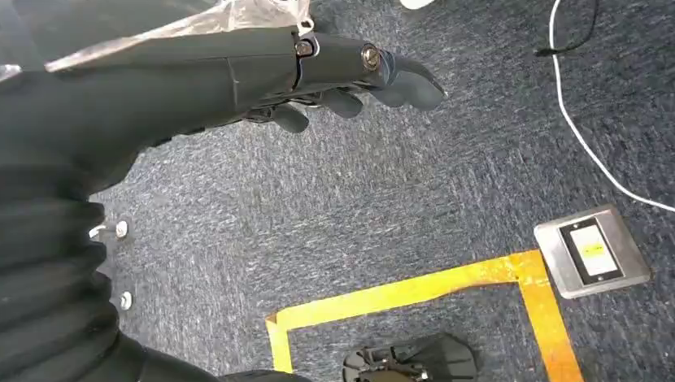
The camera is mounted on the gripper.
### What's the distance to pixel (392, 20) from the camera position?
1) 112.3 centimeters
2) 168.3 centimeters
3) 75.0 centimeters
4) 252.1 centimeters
3) 75.0 centimeters

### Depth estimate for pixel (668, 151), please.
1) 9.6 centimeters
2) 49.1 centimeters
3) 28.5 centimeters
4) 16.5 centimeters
2) 49.1 centimeters

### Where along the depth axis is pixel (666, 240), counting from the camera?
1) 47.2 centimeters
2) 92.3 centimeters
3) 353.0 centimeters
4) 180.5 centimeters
1) 47.2 centimeters

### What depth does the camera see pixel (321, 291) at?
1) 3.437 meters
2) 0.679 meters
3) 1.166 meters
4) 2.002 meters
2) 0.679 meters

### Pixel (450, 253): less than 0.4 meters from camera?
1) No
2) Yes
1) No

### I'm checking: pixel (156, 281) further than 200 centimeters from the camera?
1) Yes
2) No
2) No

